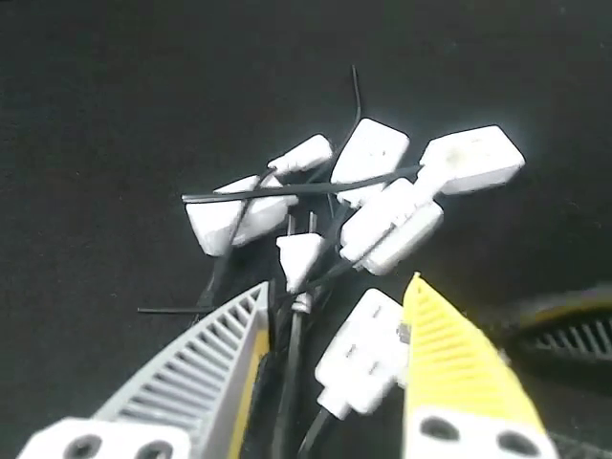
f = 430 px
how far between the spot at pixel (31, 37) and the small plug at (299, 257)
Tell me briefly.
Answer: About 27.1 centimeters.
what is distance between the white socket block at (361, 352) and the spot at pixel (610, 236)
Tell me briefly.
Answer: Straight line: 16.3 centimeters.
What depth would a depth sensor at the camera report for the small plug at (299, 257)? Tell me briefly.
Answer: It's 22.1 centimeters away.
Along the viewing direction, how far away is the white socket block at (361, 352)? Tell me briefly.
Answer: 19.3 centimeters from the camera.
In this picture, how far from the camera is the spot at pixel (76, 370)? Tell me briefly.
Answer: Its depth is about 20.6 centimeters.
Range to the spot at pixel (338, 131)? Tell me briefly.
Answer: Around 28.0 centimeters.
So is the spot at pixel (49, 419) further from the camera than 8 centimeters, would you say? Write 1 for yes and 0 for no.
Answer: 1
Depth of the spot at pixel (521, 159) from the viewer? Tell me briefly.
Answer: Estimated at 24.6 centimeters.
